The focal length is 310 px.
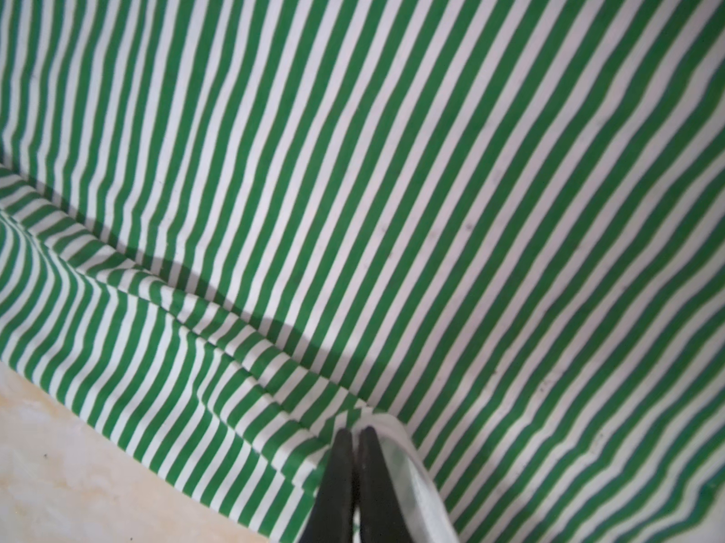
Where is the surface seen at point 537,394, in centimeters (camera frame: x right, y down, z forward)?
(6.8, 4.6, 12.2)

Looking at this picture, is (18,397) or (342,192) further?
(18,397)

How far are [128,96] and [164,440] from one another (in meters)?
0.145

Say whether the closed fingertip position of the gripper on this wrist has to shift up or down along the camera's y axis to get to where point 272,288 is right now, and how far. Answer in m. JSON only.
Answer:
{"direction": "up", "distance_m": 0.043}

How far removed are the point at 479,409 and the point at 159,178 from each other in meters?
0.160

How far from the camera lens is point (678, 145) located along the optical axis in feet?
0.328

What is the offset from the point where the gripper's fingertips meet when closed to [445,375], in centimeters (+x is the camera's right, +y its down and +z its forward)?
(3.7, -1.1, 3.0)

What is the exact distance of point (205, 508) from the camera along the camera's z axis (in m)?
0.162

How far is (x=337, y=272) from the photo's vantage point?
0.123 meters

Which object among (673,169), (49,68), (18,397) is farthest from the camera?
(18,397)

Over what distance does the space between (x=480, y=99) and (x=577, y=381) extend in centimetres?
10.4

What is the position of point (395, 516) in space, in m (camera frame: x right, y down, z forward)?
(0.007, 0.046, 0.061)

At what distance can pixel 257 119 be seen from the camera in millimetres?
115

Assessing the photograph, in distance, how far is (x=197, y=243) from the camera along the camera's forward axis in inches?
5.08

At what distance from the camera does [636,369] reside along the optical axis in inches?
4.54

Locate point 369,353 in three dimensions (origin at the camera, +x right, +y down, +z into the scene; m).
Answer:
(0.003, 0.032, 0.128)

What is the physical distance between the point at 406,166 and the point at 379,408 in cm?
9.3

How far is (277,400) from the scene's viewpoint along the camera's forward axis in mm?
123

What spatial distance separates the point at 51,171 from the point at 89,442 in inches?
5.38

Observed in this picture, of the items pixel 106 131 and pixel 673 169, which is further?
pixel 106 131

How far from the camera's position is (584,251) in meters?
0.110

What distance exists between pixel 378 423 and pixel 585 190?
0.353 feet

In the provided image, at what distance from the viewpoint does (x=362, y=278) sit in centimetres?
12.2

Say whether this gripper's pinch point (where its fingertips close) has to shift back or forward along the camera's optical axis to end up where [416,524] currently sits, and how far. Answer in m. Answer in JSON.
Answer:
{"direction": "forward", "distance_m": 0.019}

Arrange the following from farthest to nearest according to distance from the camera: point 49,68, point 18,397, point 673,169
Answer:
point 18,397 > point 49,68 > point 673,169

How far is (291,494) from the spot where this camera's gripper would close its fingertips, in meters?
0.075
